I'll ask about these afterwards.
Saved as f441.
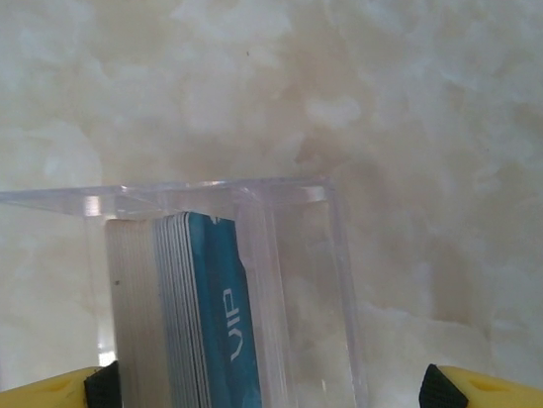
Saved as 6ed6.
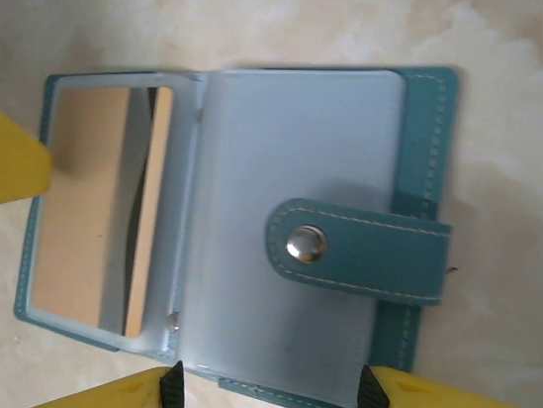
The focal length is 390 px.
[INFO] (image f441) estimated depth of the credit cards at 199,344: 4 in.
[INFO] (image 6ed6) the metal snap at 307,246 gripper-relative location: 0 in right, 1 in up, 1 in forward.
